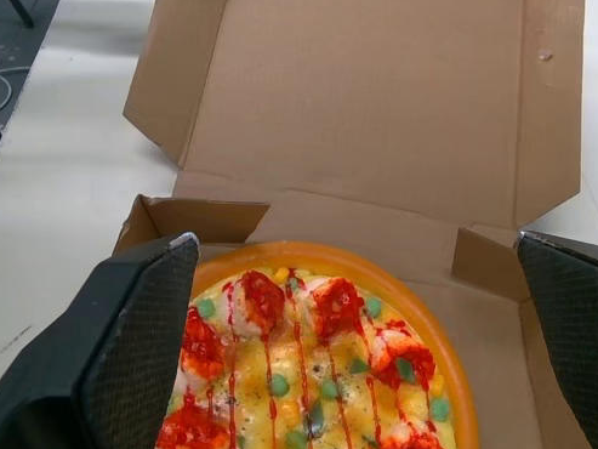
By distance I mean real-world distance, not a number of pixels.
> Measure the point at (266,146) to the point at (523,135), straight line.
7 in
> Which of the point at (547,10) or the point at (588,361) is the shorter distance from the camera?
The point at (588,361)
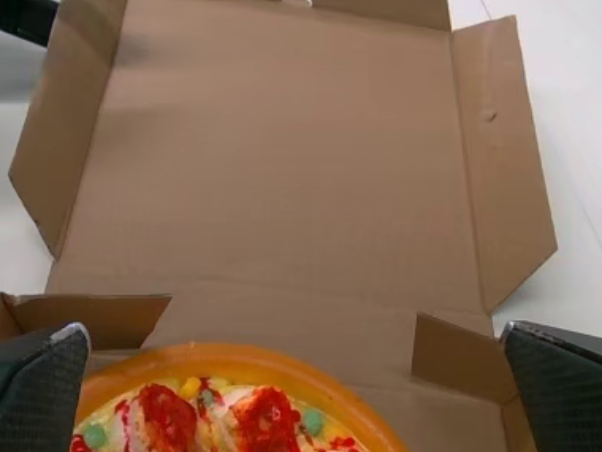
> Measure the point at (268,440) to the point at (466,394), straight line.
4 in
> Which of the point at (450,387) or the point at (469,151) is the shorter distance from the camera?
The point at (450,387)
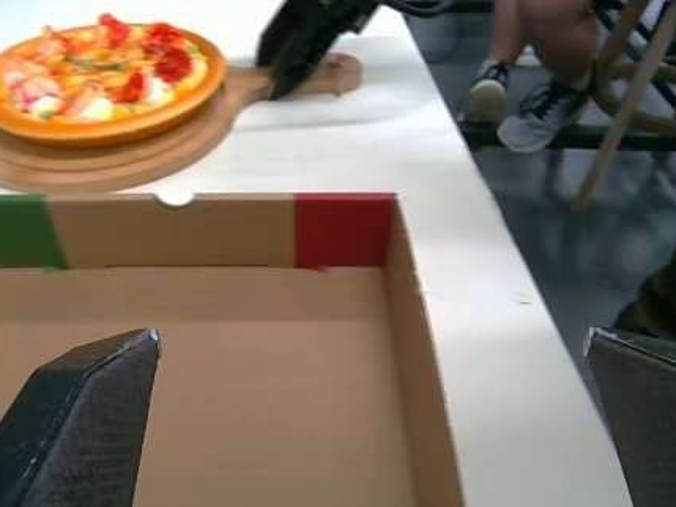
> Measure the point at (237,147) to the point at (390,429), straight line.
9 in
> Which of the point at (237,147) or the point at (7,41) is the shorter distance from the camera?
The point at (237,147)
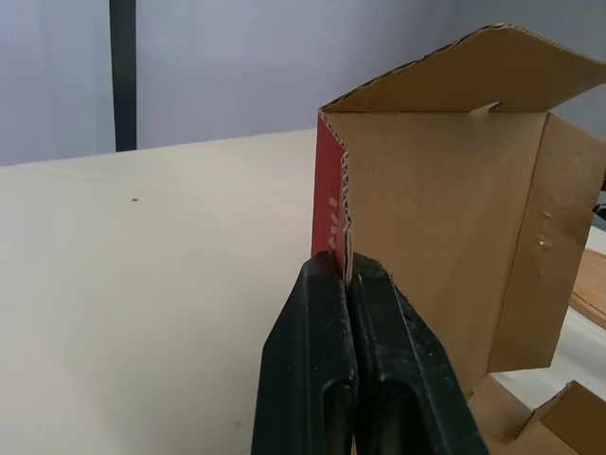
> Measure the point at (84,61) to the point at (549,434), straight line.
28 in
> Which of the point at (431,354) or the point at (116,28) is the shorter distance from the camera?
The point at (431,354)
